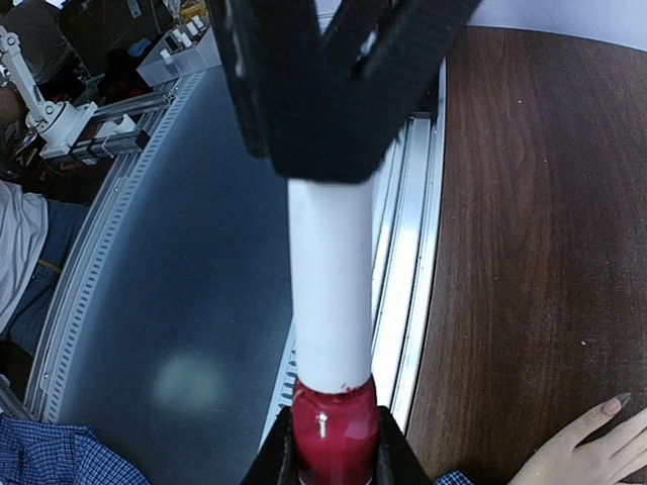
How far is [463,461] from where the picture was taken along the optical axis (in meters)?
0.235

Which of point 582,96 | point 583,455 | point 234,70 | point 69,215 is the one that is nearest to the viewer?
point 234,70

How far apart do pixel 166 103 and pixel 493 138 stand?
0.581m

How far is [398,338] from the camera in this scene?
0.985 feet

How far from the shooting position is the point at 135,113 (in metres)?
0.618

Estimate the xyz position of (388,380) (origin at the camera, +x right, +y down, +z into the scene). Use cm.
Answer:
(5.4, 12.5, 28.6)

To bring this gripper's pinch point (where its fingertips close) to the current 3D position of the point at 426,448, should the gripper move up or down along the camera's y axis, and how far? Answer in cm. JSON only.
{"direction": "down", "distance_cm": 12.4}

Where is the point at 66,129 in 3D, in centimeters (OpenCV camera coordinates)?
(-60.8, -25.5, 60.8)

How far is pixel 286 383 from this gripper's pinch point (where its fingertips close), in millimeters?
234

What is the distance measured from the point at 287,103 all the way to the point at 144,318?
42.7cm

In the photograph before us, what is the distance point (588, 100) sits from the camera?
0.354m

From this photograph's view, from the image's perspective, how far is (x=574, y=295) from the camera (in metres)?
0.268

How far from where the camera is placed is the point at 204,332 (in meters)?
0.353

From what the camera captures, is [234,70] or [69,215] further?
[69,215]

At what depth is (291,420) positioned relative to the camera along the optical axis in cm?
7.4

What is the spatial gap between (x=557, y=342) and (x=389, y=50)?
31.6cm

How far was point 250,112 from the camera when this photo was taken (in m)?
0.078

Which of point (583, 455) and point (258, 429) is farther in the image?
point (258, 429)

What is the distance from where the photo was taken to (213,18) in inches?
2.80

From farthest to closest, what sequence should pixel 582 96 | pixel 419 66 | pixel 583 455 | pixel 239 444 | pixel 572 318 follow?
1. pixel 582 96
2. pixel 239 444
3. pixel 572 318
4. pixel 583 455
5. pixel 419 66

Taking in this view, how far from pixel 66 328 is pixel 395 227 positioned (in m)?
0.508

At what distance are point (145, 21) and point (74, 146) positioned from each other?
613 mm

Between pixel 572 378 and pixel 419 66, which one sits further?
pixel 572 378

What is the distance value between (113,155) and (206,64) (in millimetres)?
260

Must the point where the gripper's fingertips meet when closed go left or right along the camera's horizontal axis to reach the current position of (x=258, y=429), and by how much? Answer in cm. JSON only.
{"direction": "left", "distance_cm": 6.9}

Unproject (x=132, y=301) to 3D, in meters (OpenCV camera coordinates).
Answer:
(-0.259, 0.082, 0.401)

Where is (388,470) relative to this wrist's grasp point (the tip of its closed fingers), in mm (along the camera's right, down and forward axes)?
(11, -8, -34)
